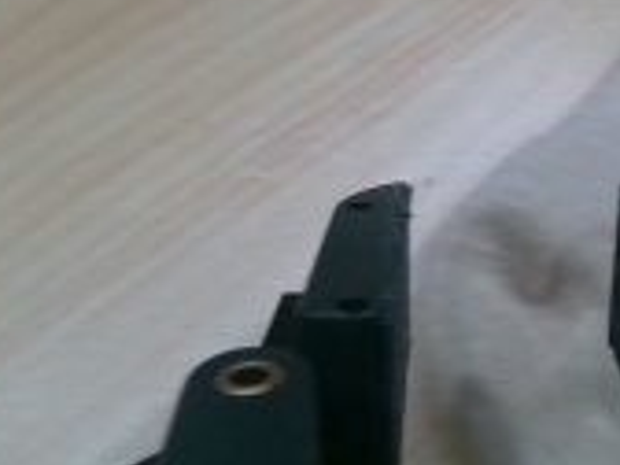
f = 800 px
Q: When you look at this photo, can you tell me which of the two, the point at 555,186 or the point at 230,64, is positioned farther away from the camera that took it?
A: The point at 230,64
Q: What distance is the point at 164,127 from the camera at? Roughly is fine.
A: Approximately 7 inches
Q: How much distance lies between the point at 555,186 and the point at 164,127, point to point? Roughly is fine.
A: Approximately 3 inches
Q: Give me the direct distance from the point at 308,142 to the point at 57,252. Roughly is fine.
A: Approximately 2 inches
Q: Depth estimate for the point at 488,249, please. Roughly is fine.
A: Approximately 6 inches
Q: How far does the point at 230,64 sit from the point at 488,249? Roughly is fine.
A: Approximately 3 inches
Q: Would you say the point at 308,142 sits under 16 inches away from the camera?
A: Yes
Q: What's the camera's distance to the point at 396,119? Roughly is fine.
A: Approximately 7 inches
